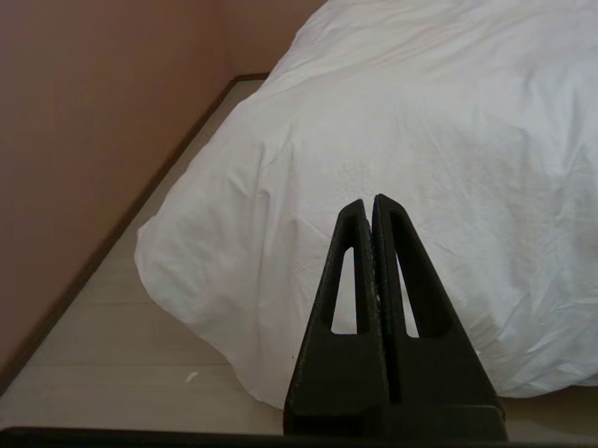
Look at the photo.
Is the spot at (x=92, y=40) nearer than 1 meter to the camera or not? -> no
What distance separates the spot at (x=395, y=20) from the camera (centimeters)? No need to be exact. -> roughly 84 centimeters
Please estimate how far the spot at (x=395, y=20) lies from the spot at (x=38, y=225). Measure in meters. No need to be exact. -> roughly 1.11 meters
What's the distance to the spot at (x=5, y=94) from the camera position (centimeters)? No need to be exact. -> roughly 112 centimeters
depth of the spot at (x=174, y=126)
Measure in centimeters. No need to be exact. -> roughly 193 centimeters
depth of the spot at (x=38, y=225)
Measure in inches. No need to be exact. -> roughly 48 inches
